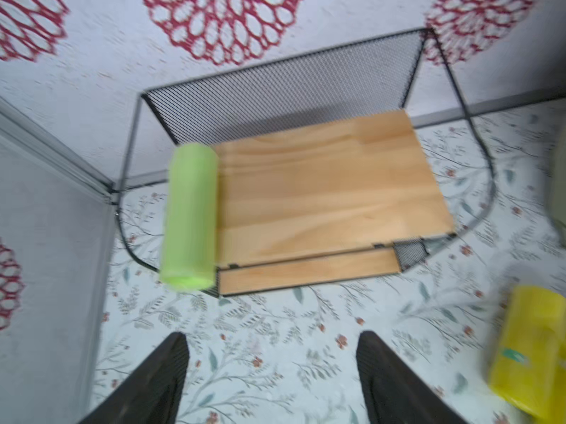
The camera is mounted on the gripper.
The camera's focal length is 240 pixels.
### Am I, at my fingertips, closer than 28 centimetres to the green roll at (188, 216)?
yep

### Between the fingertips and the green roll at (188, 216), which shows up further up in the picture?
the green roll at (188, 216)

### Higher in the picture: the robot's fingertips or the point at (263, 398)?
the robot's fingertips

